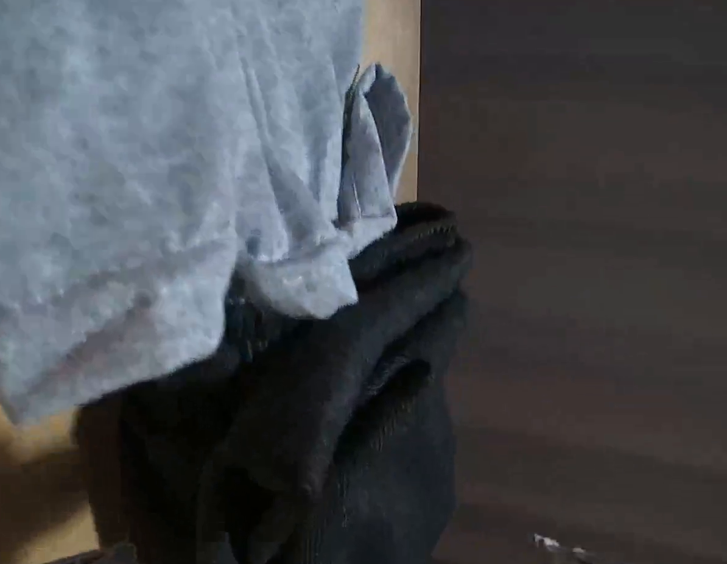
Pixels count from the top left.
> How much distance separates the camera from the grey shorts at pixel column 106, row 87?
around 0.098 m
> Camera-to-black shorts at pixel column 309, row 535 range?
around 0.155 m
> I need to know: is pixel column 184, row 81 nearer the camera than pixel column 219, row 454 is?
yes
> Kindly provide the distance between the black shorts at pixel column 309, row 535 and the grey shorts at pixel column 106, row 87.
around 0.119 m
> Find the depth of pixel column 251, row 194.
around 0.123 m
> Pixel column 526, row 435 closer than 0.6 m to the lens?
no
